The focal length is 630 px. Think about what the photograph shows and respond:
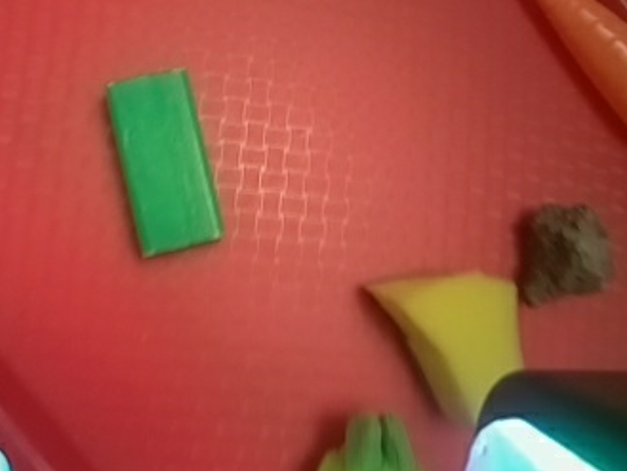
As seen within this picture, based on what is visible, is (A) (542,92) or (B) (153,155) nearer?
(B) (153,155)

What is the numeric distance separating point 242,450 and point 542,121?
7.26 inches

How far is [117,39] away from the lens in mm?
231

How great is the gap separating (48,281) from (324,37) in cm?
14.5

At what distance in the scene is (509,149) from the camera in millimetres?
275

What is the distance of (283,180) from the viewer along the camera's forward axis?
9.70 inches

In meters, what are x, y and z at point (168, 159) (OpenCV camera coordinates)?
(-0.052, -0.027, 0.223)

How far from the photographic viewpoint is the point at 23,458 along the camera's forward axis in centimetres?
20.3

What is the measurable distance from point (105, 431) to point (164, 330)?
0.042 meters

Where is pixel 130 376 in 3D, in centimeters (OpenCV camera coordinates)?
(-6.6, 5.2, 22.6)

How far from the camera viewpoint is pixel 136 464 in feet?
0.738

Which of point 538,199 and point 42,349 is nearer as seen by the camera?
point 42,349

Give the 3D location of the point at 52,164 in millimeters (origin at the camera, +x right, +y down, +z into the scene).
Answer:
(-96, -26, 222)

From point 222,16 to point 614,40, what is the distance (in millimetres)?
165

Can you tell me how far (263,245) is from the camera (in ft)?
0.797

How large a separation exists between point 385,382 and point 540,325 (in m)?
0.071

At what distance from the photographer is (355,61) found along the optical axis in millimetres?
258

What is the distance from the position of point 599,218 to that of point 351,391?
0.120 meters

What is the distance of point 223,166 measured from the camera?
0.240m

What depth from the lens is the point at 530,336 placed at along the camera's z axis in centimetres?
27.1
